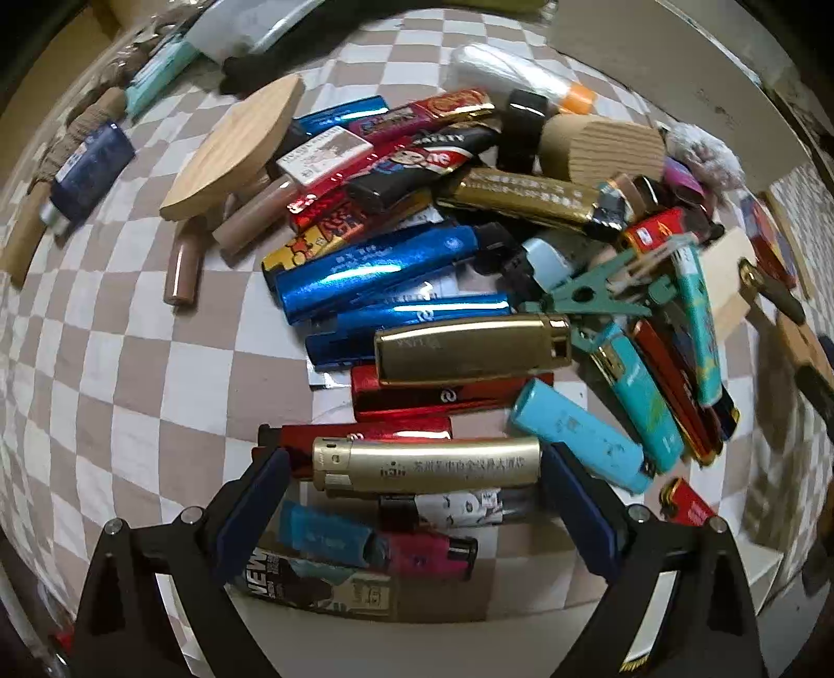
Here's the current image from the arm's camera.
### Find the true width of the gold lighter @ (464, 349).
2.2 cm, roughly.

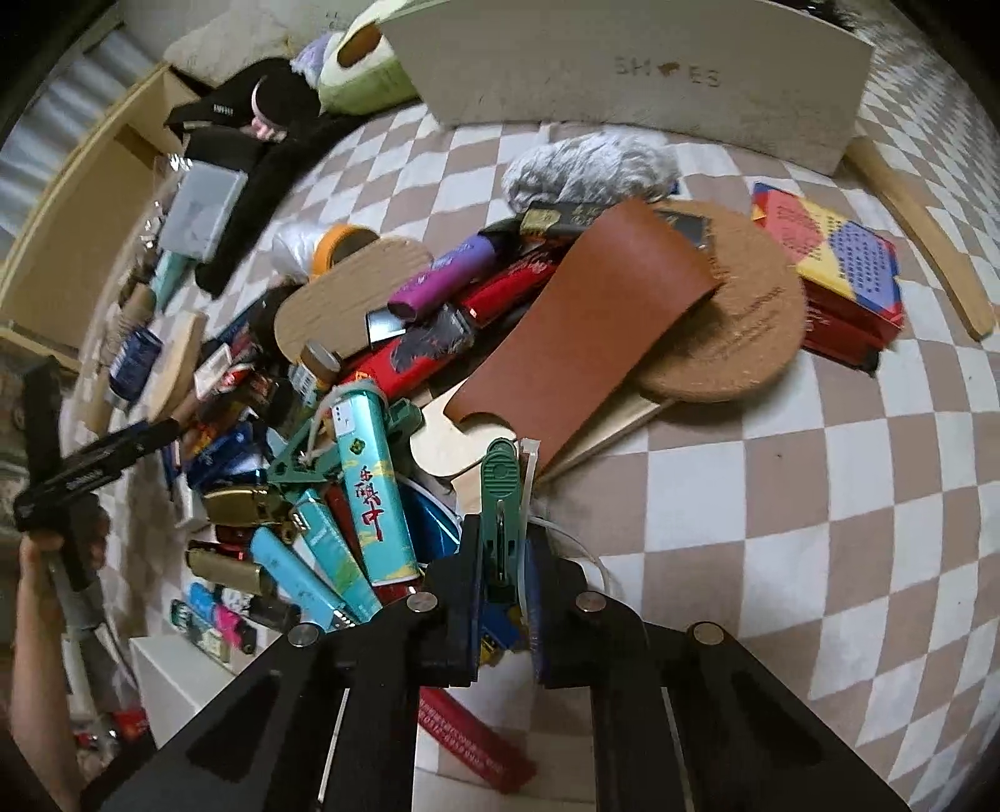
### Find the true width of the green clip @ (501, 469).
1.2 cm, roughly.

